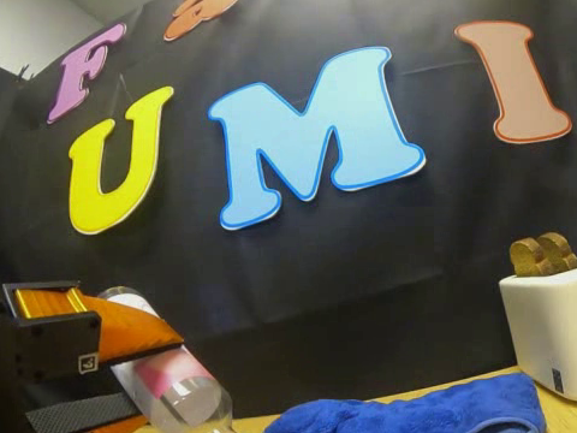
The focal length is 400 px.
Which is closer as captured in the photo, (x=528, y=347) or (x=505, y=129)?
(x=528, y=347)

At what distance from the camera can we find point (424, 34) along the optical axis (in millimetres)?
683

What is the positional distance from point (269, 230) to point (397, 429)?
42.2 cm

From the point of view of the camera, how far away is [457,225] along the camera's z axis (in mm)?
562

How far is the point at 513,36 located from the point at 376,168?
0.449 meters

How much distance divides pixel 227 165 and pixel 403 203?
341 mm

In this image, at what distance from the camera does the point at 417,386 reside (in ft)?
1.766

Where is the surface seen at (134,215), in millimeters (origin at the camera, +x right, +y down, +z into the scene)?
(-337, -16, 781)

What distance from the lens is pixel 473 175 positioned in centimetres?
57.2

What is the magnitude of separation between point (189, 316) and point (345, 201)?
37.4 centimetres

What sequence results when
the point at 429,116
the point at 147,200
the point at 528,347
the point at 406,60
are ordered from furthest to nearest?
the point at 147,200, the point at 406,60, the point at 429,116, the point at 528,347

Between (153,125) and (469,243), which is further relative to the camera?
(153,125)

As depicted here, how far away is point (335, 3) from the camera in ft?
2.602

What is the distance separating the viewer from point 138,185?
0.765m

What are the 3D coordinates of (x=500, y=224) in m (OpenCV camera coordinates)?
(0.334, 0.006, 0.545)

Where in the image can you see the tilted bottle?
(182, 397)

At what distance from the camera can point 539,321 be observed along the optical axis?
0.337 m

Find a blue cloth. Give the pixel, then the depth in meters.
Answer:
(403, 425), 0.346 meters

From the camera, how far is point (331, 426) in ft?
1.303
